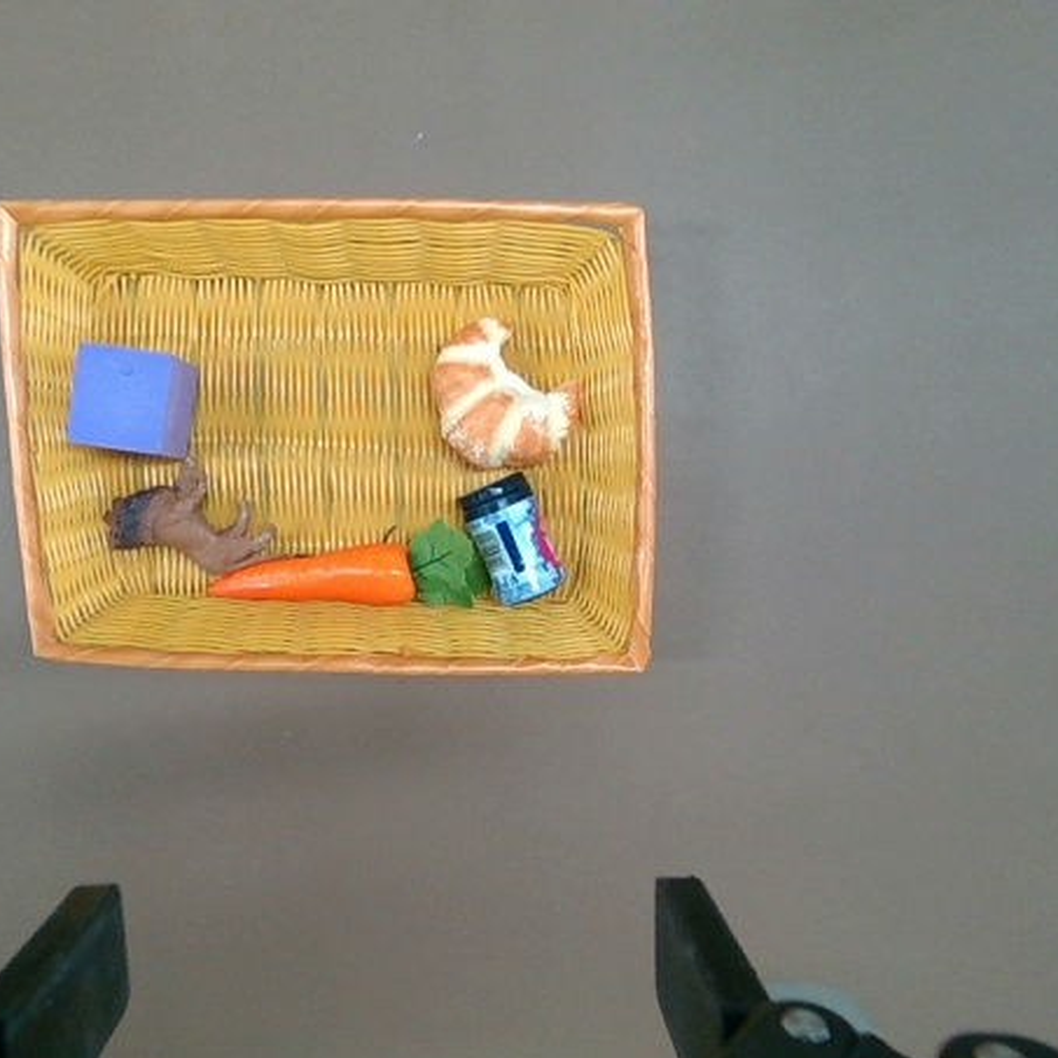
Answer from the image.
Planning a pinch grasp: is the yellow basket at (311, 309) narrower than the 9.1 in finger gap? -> no
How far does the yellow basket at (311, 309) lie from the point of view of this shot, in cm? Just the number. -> 60.5
